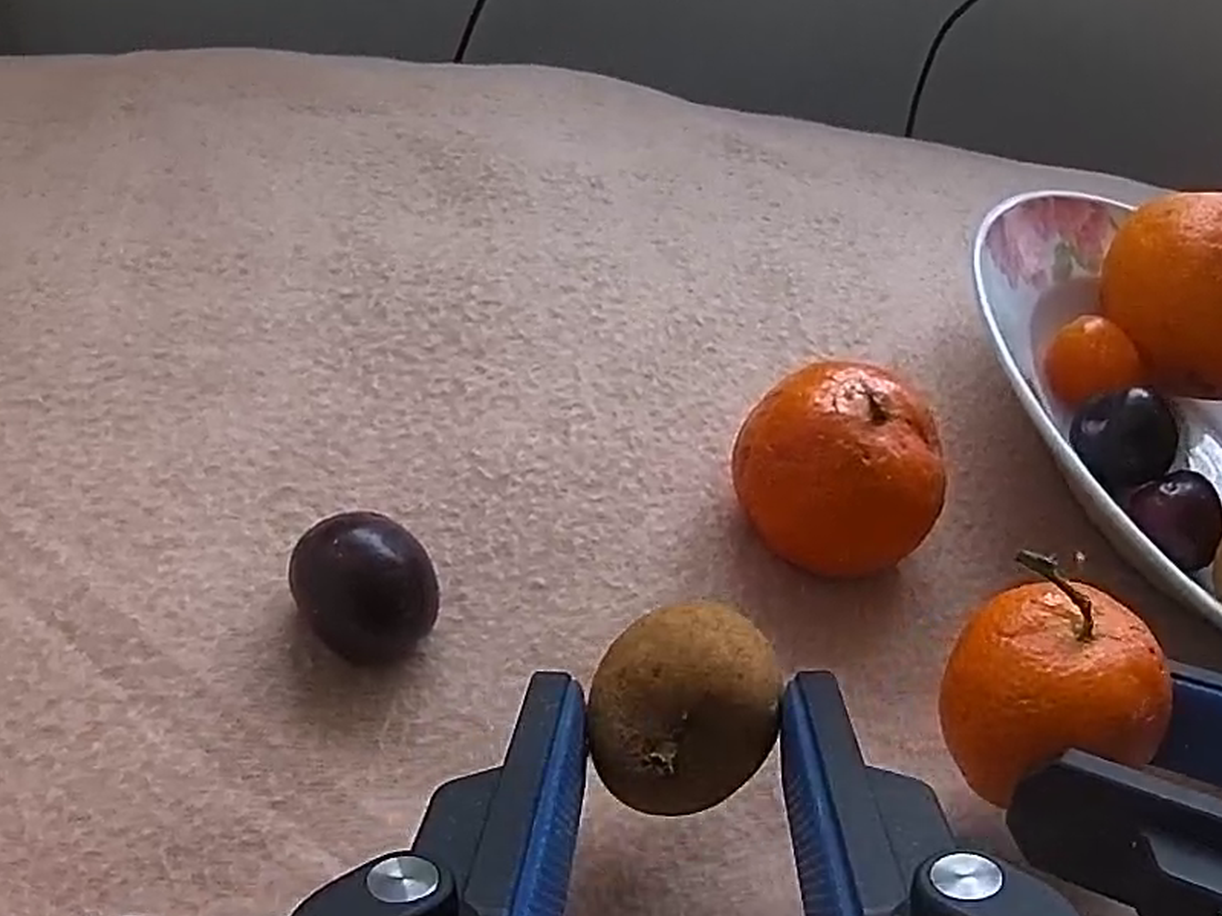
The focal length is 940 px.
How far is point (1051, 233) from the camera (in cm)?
25.6
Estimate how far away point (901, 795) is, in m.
0.095
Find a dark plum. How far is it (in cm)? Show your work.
Pixel: (366, 584)
Edges: (316, 525), (415, 648)
Size in the image = sqrt((415 - 316)**2 + (648 - 525)**2) = 158 px
Real size ~ 2.4 cm
Depth = focal length * real size / size in the image = 940 * 2.4 / 158 = 14.3 cm
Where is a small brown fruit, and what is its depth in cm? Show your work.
Pixel: (681, 722)
Edges: (685, 603), (685, 814)
Size in the image = 814 - 603 = 211 px
Real size ~ 2.8 cm
Depth = focal length * real size / size in the image = 940 * 2.8 / 211 = 12.5 cm
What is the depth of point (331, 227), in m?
0.208
